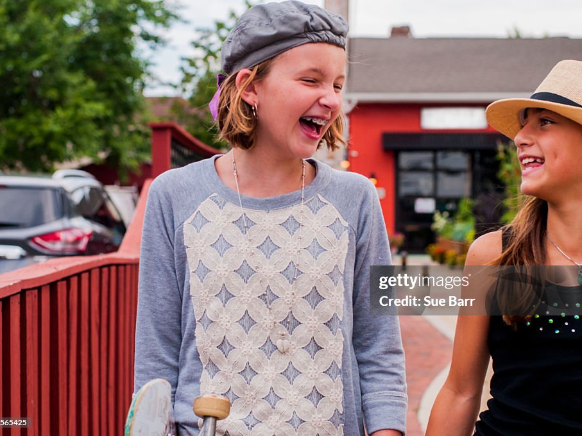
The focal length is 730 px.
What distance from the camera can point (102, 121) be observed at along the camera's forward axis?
2298 cm

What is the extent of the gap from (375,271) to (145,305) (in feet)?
1.99

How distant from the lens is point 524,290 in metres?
2.00

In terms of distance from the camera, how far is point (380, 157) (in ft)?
67.9

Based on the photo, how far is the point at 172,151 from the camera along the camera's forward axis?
606 centimetres

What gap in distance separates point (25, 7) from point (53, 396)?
1932 centimetres

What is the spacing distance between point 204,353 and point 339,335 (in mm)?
340

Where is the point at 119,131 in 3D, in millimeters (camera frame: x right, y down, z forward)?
(-5579, -2833, 23896)

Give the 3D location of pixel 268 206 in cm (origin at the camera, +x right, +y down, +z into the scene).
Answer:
(-6, -3, 187)

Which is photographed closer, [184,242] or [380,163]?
[184,242]

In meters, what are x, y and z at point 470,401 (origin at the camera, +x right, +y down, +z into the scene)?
(0.52, 0.53, 2.12)

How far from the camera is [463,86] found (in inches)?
813

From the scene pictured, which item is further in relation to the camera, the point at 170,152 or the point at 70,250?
the point at 70,250

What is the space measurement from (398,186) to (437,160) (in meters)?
1.34

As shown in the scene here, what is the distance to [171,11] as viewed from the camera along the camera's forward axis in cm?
2357

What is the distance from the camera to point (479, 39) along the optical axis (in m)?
23.6

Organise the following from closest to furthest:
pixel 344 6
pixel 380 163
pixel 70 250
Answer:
pixel 344 6 → pixel 70 250 → pixel 380 163

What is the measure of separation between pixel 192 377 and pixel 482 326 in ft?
2.75

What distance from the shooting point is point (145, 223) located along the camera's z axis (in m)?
1.90

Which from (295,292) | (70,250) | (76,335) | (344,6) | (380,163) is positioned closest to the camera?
(295,292)

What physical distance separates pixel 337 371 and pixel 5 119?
2052 centimetres

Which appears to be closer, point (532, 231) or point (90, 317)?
point (532, 231)

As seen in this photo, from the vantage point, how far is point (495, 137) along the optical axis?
20.2m
